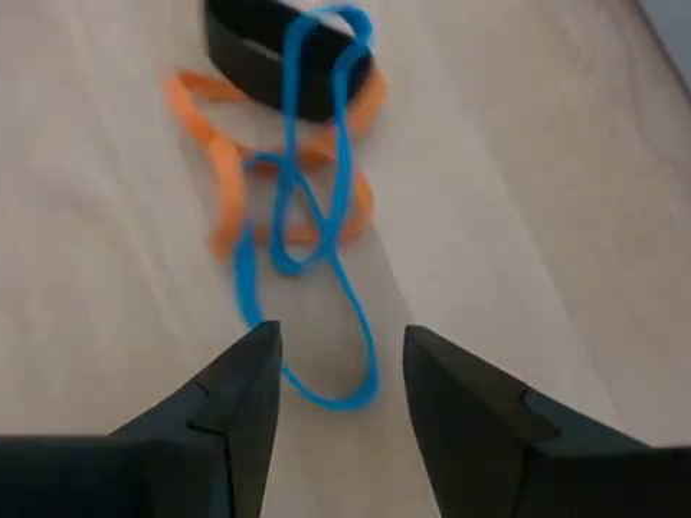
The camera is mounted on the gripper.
Depth ordering question: point (x=658, y=403) in front of point (x=540, y=41) relative to the camera? True or false?

true

the depth at point (x=625, y=272)? Tell me briefly.

Estimated at 6.1 inches.

Please compare point (x=562, y=200) and point (x=278, y=39) and say which is nearer to the camera. Tell me briefly.

Point (x=278, y=39) is closer to the camera.

Let me know the depth of point (x=33, y=177). Tell me briefly.

That's 5.4 inches.

How far does the camera sit from point (x=23, y=403)? Tell me briefly.

Around 4.9 inches.

